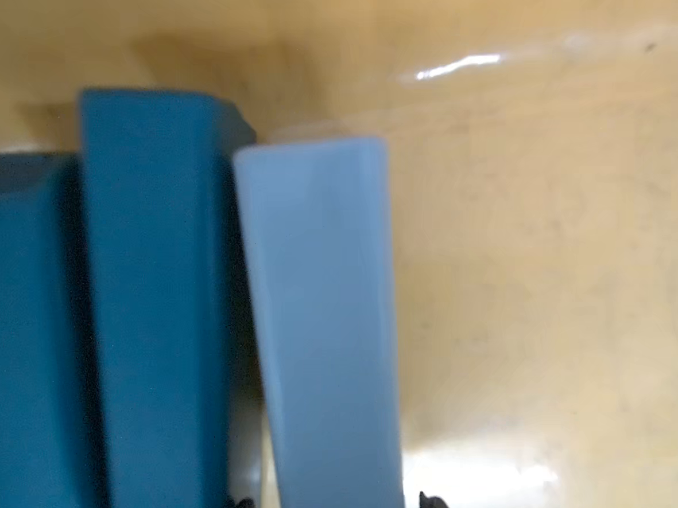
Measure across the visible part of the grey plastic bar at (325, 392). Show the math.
True size ~ 2.5 cm
Edges: (265, 396), (397, 388)
Apparent size = sqrt((397 - 265)**2 + (396 - 388)**2) = 132 px
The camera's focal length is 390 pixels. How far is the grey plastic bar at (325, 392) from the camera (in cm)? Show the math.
Distance from the camera = focal length * true size / apparent size = 390 * 2.5 / 132 = 7.4 cm
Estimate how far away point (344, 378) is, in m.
0.071
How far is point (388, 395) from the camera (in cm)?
7.2
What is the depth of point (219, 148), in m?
0.070
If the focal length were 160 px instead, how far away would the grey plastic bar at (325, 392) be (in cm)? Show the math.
Distance from the camera = focal length * true size / apparent size = 160 * 2.5 / 132 = 3.0 cm
